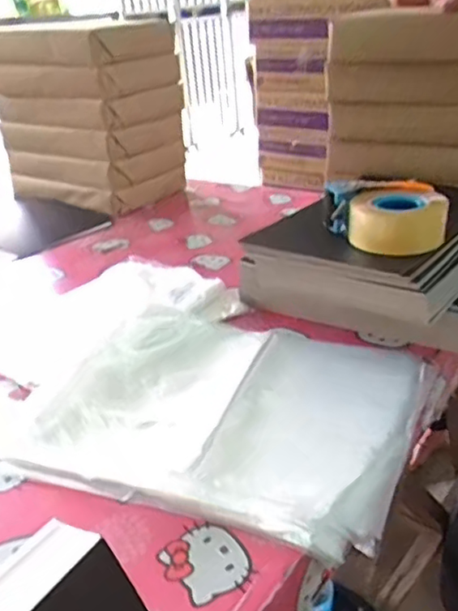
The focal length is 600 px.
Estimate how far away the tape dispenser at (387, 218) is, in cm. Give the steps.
Endpoints: (327, 218), (448, 218)
Real size ~ 16.4 cm
Apparent size = 448 - 327 = 121 px
Depth = focal length * real size / apparent size = 600 * 16.4 / 121 = 81.3 cm
